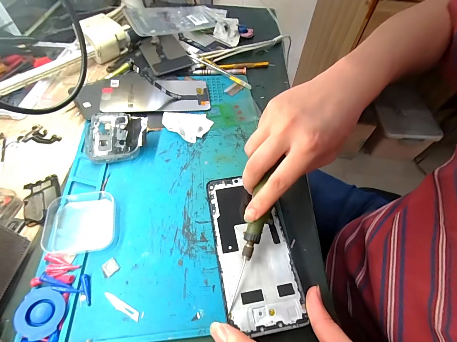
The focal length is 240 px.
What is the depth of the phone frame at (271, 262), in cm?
25.2
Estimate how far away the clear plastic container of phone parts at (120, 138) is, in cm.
31.8
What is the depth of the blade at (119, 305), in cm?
21.8
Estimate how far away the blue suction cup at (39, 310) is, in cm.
20.6
